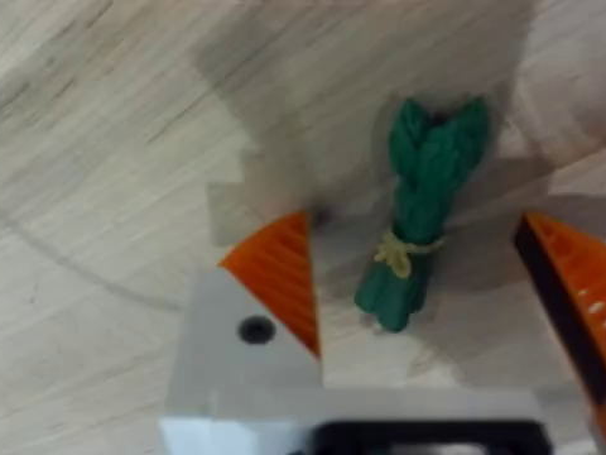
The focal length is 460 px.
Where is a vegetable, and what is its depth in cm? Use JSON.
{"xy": [419, 214], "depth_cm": 17.4}
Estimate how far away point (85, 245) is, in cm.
21.1
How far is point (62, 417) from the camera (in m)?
0.270
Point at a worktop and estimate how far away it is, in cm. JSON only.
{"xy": [54, 190], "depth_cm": 19.7}
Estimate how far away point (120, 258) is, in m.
0.214
